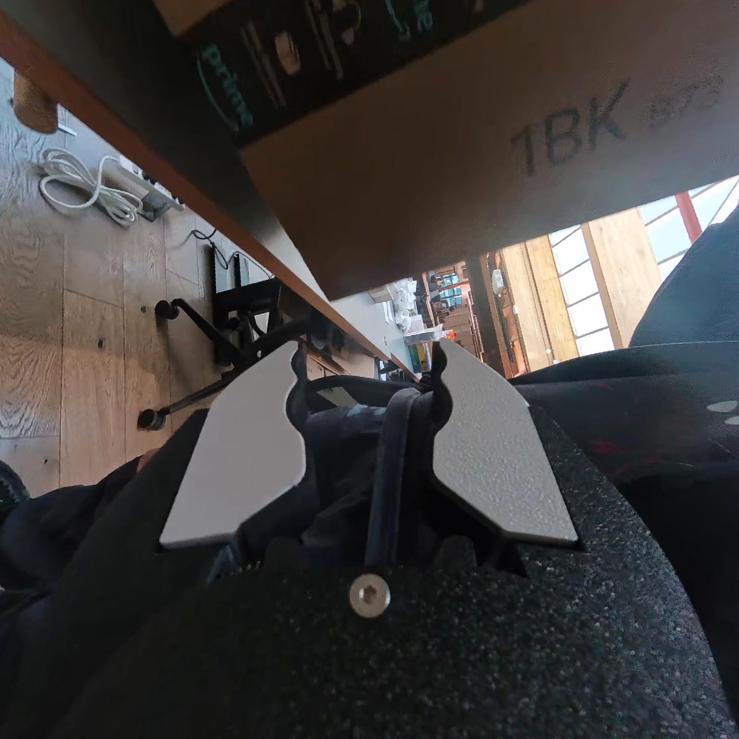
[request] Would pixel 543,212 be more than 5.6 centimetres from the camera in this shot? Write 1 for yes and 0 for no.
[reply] 1
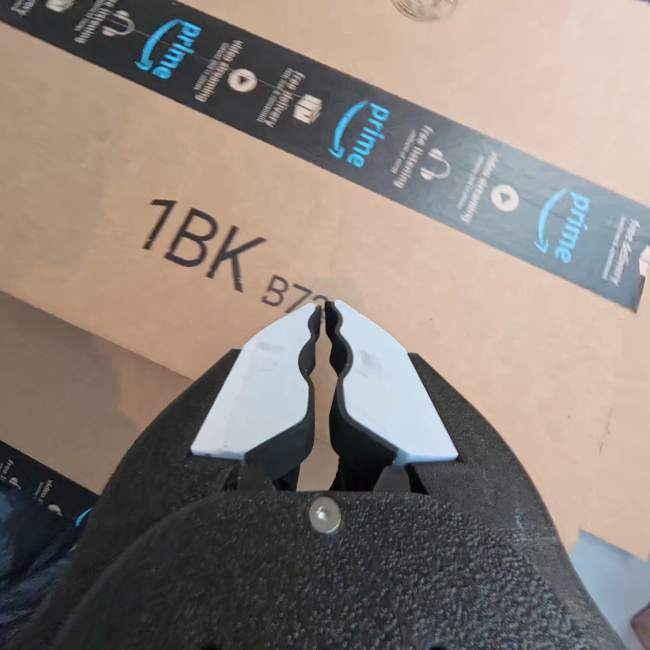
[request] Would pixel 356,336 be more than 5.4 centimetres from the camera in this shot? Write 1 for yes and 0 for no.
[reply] 1
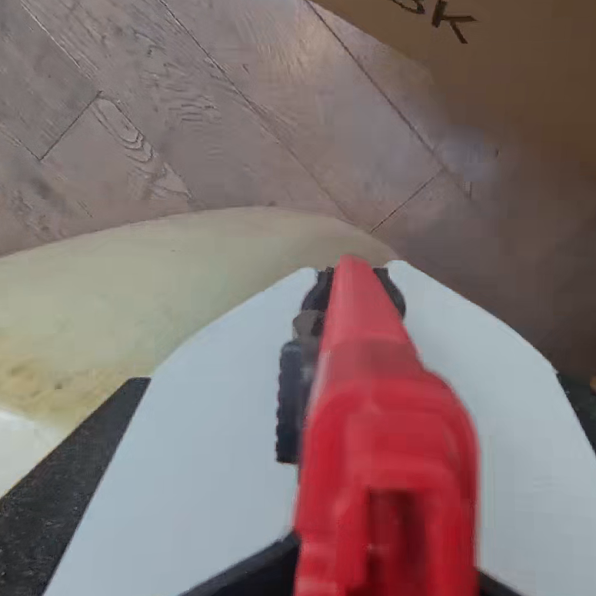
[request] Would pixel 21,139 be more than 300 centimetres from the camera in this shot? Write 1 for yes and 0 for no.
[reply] 0
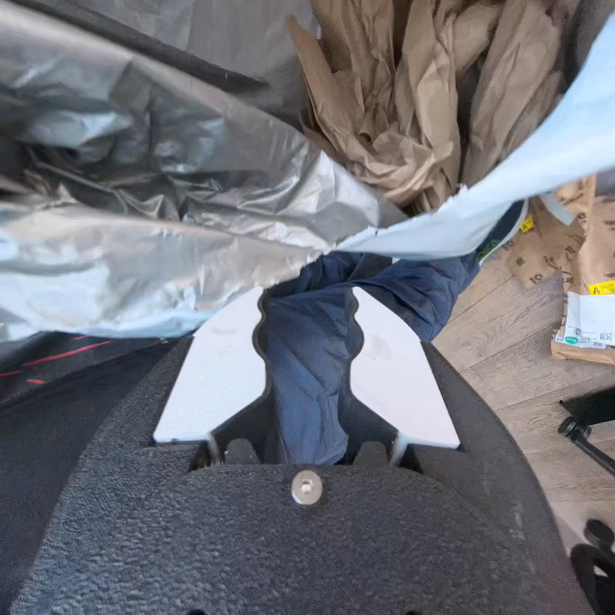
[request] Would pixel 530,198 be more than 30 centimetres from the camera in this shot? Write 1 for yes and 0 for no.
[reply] 1
